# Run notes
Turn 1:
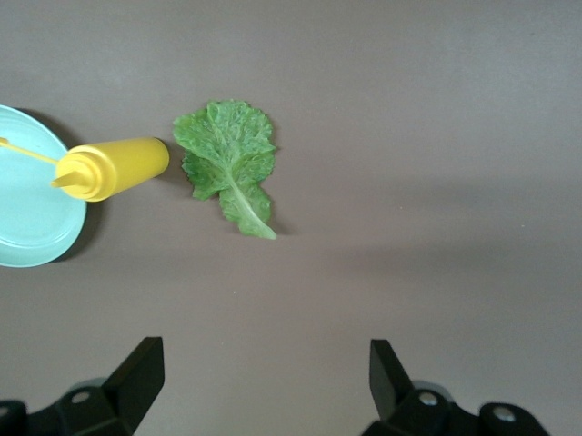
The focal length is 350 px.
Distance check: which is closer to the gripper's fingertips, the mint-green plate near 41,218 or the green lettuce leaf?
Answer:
green lettuce leaf
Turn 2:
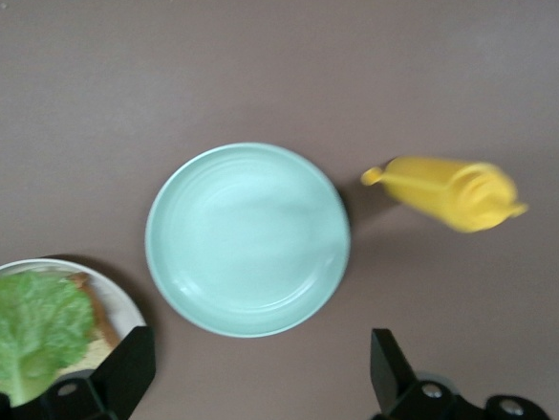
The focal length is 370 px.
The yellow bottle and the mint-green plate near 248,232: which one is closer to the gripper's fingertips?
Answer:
yellow bottle
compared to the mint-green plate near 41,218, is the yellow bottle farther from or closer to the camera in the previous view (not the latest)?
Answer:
closer
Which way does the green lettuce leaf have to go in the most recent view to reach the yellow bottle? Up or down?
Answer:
up
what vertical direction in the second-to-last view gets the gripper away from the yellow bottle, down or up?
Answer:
down
